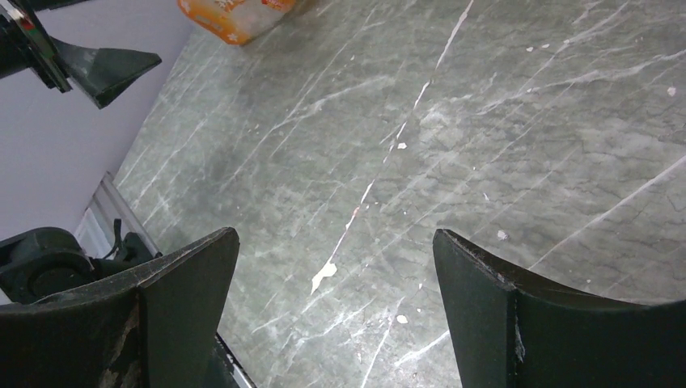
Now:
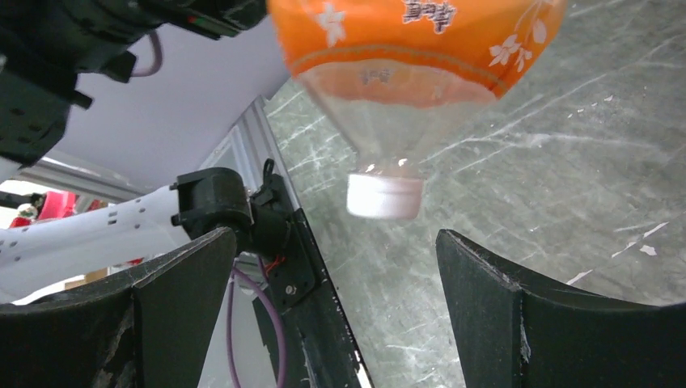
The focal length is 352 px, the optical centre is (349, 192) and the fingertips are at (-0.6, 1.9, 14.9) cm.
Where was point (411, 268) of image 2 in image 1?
[256, 252]
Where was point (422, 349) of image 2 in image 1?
[279, 317]
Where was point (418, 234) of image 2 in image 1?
[254, 220]
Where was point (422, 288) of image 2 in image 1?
[268, 264]
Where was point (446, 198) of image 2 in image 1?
[268, 180]
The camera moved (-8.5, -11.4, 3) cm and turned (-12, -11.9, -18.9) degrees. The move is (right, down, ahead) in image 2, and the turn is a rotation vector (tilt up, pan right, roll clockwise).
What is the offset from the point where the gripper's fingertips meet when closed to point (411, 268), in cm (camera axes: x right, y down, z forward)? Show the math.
Same point in image 1: (256, 252)
Lens distortion: small
Without the rotation = (256, 252) rotated by (12, 11.9, 18.9) degrees = (329, 158)
Shift in y = 158 − 268 = -110 px
Pixels from centre = 158 − 192 = -34 px
Depth = (focal length × move down − pixels from centre × move ahead) ÷ shift = (352 × (-11.4) − (-34) × 3) ÷ (-110) = (-4012.8 − (-102)) ÷ (-110) = -3910.8 ÷ (-110) = 35.6 cm
Right of the camera = (x − centre x) × depth ÷ focal length = (411 − 349) × 35.6 ÷ 352 = 6.3 cm
Down from the camera = (y − centre y) × depth ÷ focal length = (268 − 192) × 35.6 ÷ 352 = 7.7 cm
Offset = (right, down, depth) − fingertips = (6.3, 7.7, 35.6) − (-0.6, 1.9, 14.9) = (6.9, 5.8, 20.7) cm
Between the fingers? no
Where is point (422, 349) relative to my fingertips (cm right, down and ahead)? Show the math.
Same point in image 1: (279, 317)
Lens distortion: small
Without the rotation = (279, 317) rotated by (12, 11.9, 18.9) degrees = (331, 222)
Shift in y = 222 − 349 = -127 px
Pixels from centre = 222 − 192 = 30 px
Depth = (focal length × move down − pixels from centre × move ahead) ÷ shift = (352 × (-11.4) − 30 × 3) ÷ (-127) = (-4012.8 − 90) ÷ (-127) = -4102.8 ÷ (-127) = 32.3 cm
Right of the camera = (x − centre x) × depth ÷ focal length = (422 − 349) × 32.3 ÷ 352 = 6.7 cm
Down from the camera = (y − centre y) × depth ÷ focal length = (349 − 192) × 32.3 ÷ 352 = 14.4 cm
Offset = (right, down, depth) − fingertips = (6.7, 14.4, 32.3) − (-0.6, 1.9, 14.9) = (7.3, 12.5, 17.4) cm
Between the fingers? no
